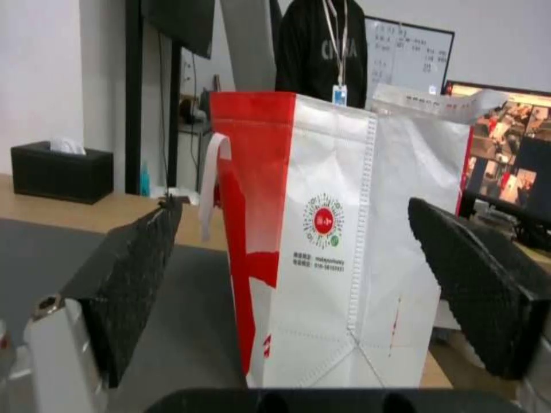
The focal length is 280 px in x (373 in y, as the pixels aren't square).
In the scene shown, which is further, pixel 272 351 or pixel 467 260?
pixel 272 351

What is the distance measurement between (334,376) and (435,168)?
210mm

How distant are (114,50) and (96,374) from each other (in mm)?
1107

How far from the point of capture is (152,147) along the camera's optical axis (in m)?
1.270

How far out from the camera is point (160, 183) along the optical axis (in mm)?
1451

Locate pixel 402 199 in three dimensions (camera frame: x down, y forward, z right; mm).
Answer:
(-4, 304, 137)

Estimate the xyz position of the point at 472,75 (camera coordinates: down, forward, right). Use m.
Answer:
(-1.023, 2.938, 2.062)

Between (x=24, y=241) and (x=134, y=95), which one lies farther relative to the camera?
(x=134, y=95)

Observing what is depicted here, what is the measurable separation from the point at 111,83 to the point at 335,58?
93.6 cm

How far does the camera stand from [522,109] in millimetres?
1117

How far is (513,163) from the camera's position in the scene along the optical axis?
1115 mm

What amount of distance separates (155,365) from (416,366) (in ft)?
1.116

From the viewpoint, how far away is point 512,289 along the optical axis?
7.5 centimetres

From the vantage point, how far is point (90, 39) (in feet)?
2.717

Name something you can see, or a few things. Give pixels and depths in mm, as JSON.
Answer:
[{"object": "takeout bag", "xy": [322, 240], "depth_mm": 304}]

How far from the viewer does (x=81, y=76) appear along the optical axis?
0.806m

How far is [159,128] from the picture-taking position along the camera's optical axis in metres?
1.350

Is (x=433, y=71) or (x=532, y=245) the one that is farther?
(x=433, y=71)
